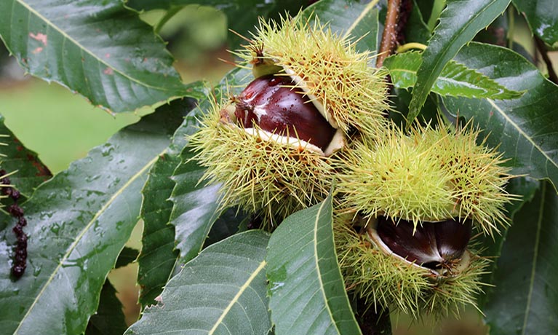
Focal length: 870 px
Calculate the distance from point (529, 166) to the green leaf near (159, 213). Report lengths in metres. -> 0.139 m
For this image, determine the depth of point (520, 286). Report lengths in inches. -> 15.9 in
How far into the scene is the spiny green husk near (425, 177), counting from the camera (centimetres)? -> 27.9 cm
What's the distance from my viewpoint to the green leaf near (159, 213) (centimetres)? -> 33.2 cm
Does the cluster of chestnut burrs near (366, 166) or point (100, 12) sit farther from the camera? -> Point (100, 12)
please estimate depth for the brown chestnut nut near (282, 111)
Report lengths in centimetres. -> 28.9 cm
